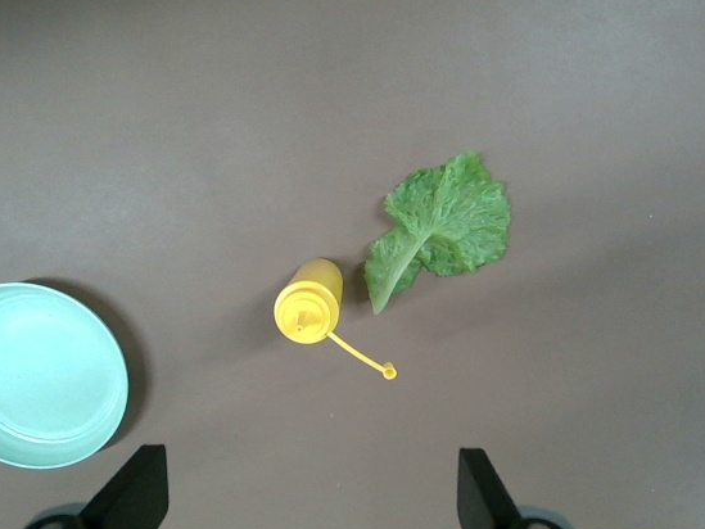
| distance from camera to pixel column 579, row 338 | 20.1 in. |
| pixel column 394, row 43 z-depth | 18.4 in. |
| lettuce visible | 1. |
